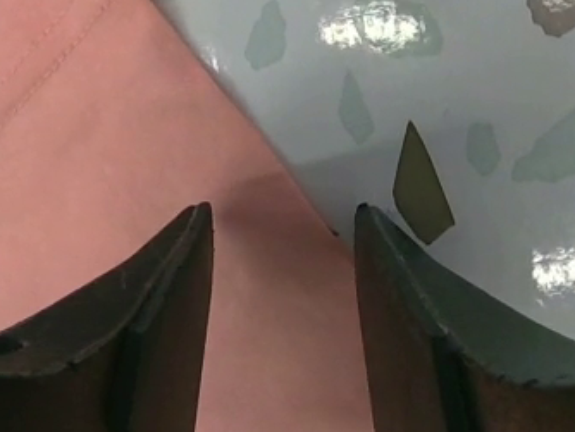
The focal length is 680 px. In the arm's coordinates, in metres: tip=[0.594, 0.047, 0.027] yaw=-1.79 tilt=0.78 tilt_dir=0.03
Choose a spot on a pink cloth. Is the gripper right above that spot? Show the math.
Pink cloth: at (54, 123)
Where the gripper would land: (289, 215)
Error right in the image ≈ -0.058 m
Error up in the image ≈ 0.020 m
Image right, in the arm's axes = (cos(yaw), sin(yaw)) = (cos(-1.79), sin(-1.79)) = (-0.217, -0.976)
Image up, in the arm's axes = (-sin(yaw), cos(yaw)) = (0.976, -0.217)
Move = error right × image right + error up × image up = -0.058 × (-0.217, -0.976) + 0.020 × (0.976, -0.217) = (0.032, 0.052) m
Target = tip + move = (0.594, 0.047) + (0.032, 0.052) = (0.626, 0.099) m
Distance to move = √(0.032² + 0.052²) = 0.061 m
Lined up (within 0.02 m)? 0.061 ≥ 0.02, so no
